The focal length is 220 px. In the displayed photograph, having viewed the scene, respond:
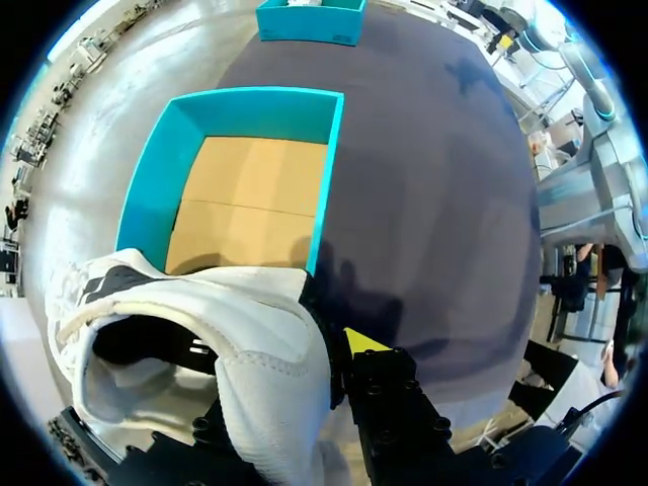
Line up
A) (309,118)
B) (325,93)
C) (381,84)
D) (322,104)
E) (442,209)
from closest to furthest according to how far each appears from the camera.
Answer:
(325,93) < (322,104) < (309,118) < (442,209) < (381,84)

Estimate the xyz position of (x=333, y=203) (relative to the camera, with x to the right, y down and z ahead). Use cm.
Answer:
(1.9, -7.8, 36.5)

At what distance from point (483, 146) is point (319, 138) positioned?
0.44 meters

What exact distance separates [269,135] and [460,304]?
499 millimetres

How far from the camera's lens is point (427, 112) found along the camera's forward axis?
400mm

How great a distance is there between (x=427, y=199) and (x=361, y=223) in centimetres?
14.6

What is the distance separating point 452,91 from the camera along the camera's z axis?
41.7 centimetres

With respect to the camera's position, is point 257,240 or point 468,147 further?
point 468,147

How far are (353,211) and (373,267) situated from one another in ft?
0.34

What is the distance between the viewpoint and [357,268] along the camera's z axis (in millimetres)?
355

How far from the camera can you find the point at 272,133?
35.0cm

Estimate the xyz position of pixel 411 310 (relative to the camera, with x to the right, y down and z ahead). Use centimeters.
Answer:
(16.1, 11.3, 35.2)

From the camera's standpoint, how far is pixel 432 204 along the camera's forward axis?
0.37 m

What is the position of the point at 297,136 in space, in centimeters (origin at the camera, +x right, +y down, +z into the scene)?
(-4.6, -20.5, 35.4)

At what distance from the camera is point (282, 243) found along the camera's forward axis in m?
0.35

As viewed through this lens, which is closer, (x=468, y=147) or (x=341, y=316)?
(x=341, y=316)

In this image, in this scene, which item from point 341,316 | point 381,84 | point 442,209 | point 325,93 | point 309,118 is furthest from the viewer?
point 381,84

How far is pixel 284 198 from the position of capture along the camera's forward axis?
358 millimetres

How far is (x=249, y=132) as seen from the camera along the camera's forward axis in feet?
1.15

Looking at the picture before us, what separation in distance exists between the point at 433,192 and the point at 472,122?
30.9cm

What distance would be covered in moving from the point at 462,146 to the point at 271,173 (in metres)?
0.44

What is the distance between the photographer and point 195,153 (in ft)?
1.16

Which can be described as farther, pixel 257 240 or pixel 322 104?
pixel 257 240
